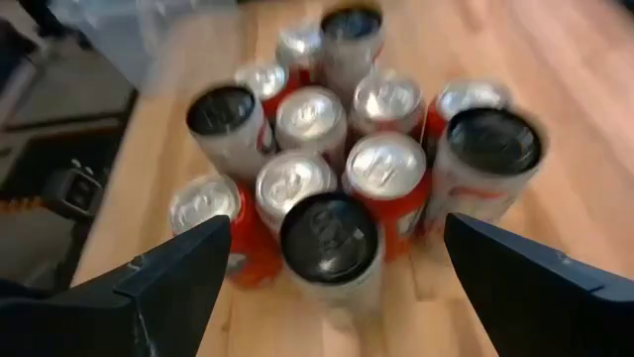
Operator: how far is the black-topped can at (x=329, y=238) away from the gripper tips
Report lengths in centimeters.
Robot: roughly 6.6 cm
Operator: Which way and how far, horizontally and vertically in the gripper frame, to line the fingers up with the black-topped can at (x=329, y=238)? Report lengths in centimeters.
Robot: left by 0.4 cm, down by 3.6 cm
